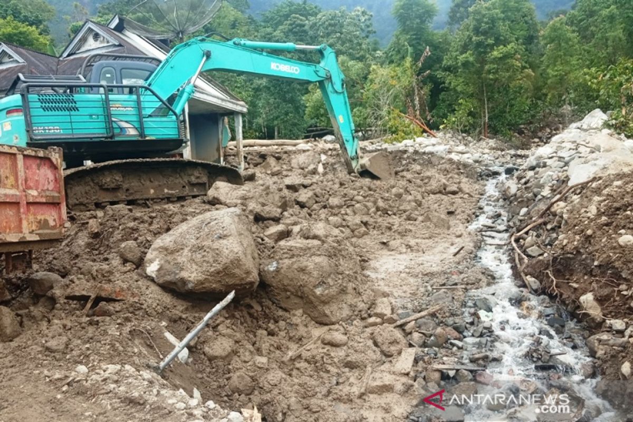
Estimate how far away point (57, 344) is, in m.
3.88
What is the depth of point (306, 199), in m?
8.38
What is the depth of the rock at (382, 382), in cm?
464.1
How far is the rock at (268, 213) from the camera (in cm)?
680.1
